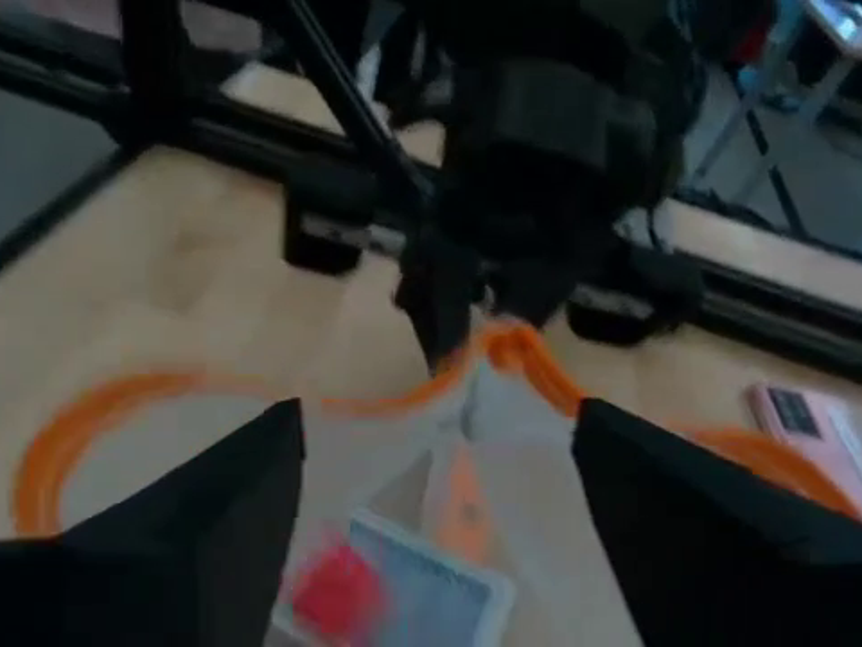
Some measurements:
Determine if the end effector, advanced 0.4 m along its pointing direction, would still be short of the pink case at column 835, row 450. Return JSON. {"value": false}
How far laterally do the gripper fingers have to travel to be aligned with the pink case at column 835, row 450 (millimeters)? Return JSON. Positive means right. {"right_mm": 294}
